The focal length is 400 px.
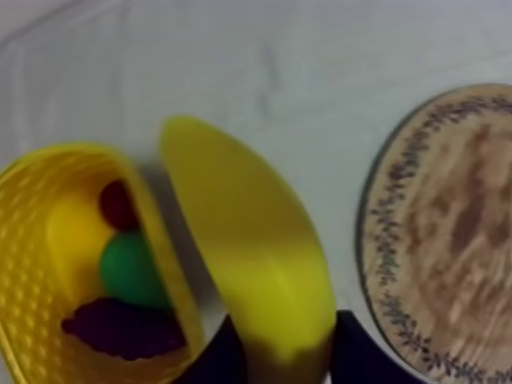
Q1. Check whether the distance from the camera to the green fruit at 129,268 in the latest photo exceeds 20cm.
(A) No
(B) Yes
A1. (B)

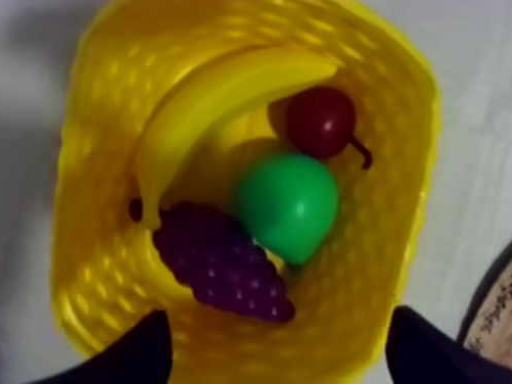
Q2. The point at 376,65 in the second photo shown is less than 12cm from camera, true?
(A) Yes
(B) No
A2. (B)

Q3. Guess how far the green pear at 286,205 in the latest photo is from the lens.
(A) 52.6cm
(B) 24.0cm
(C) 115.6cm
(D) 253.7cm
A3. (B)

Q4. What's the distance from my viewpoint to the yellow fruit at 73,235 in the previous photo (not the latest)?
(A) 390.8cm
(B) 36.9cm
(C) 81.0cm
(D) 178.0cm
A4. (B)

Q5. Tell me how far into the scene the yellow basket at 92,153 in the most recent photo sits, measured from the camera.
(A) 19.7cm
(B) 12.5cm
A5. (A)

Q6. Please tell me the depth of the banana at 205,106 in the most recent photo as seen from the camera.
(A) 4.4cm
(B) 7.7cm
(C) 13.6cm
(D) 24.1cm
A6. (D)

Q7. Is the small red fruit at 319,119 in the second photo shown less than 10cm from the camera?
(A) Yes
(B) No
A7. (B)

